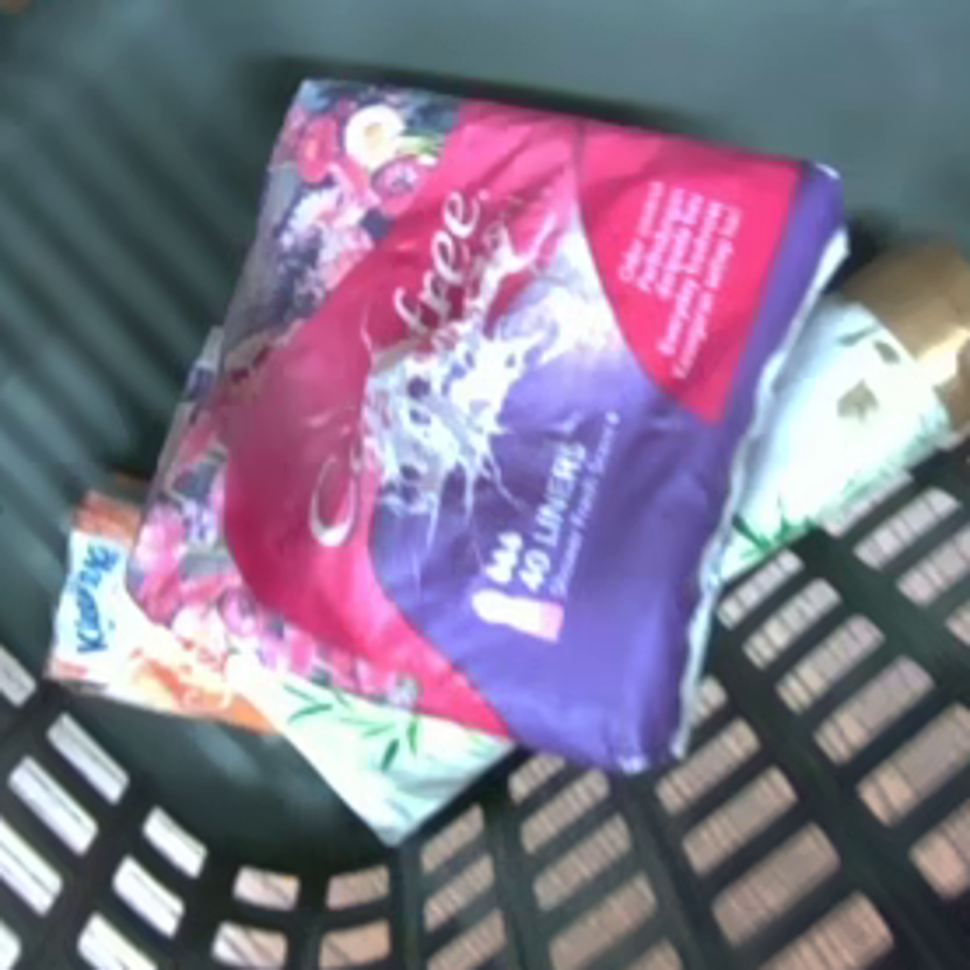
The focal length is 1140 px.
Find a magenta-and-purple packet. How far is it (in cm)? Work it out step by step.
Position in the image: (492, 421)
Edges: (388, 703), (579, 121)
Apparent size = sqrt((579 - 388)^2 + (703 - 121)^2) = 613 px
True size: about 12.9 cm
Depth = focal length * true size / apparent size = 1140 * 12.9 / 613 = 24.0 cm
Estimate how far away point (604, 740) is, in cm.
21.9
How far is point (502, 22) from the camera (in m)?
0.307
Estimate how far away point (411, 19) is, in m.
0.305
